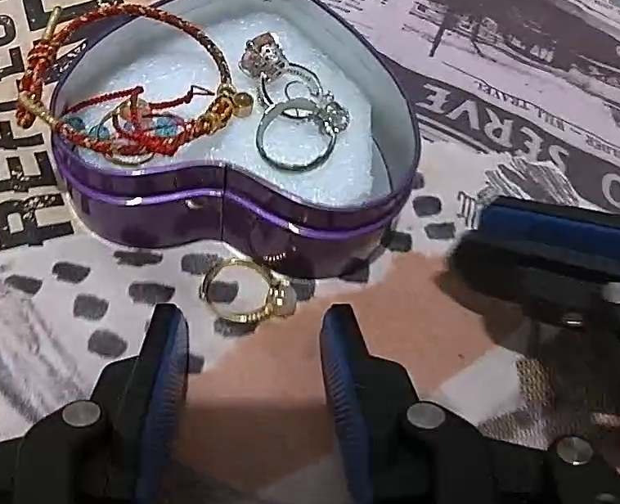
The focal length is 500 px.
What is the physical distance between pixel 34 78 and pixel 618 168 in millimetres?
211

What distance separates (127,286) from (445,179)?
0.351 ft

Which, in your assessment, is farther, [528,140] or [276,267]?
[528,140]

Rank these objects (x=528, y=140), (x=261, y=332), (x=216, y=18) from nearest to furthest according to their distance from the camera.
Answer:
1. (x=261, y=332)
2. (x=216, y=18)
3. (x=528, y=140)

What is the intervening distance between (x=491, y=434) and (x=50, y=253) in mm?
127

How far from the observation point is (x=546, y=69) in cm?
20.3

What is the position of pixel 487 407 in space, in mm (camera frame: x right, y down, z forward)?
(47, 42, 124)

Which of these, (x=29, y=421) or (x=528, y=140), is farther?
(x=528, y=140)

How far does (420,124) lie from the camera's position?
6.86 inches

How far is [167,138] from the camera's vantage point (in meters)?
0.122

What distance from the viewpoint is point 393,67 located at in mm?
189

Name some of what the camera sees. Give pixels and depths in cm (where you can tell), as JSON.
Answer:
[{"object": "red-gold bracelet", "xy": [123, 76]}, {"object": "gold ring", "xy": [250, 292]}, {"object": "purple heart-shaped tin", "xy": [231, 224], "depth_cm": 13.0}]

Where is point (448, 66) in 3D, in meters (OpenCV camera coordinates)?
(0.059, -0.075, 0.194)

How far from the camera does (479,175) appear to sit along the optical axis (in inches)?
6.63

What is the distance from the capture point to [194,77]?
14.0 cm

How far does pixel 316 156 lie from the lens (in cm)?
13.3

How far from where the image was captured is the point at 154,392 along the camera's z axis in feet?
0.292

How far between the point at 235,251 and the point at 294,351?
0.112ft
